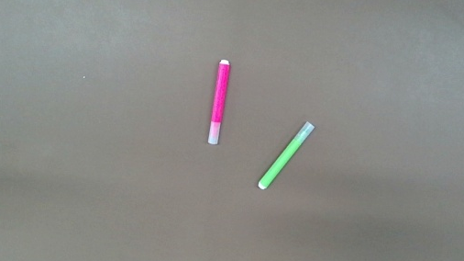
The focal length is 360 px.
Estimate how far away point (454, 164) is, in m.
0.586
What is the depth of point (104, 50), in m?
0.552
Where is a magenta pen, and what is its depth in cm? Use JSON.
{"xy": [218, 103], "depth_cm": 55.9}
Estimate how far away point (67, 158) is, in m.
0.584
